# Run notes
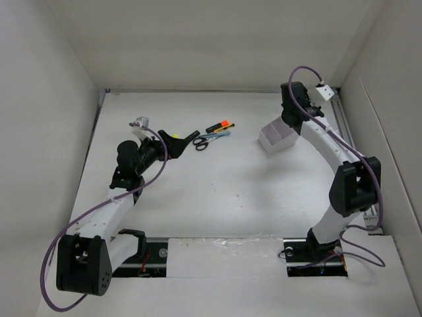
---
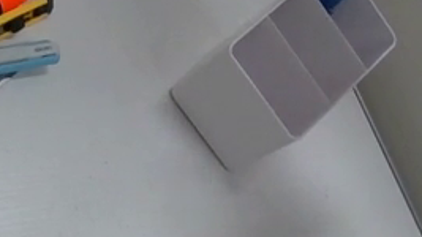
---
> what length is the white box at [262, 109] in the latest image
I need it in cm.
Roughly 19.7 cm.
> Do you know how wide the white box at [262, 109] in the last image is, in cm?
Roughly 9.5 cm.
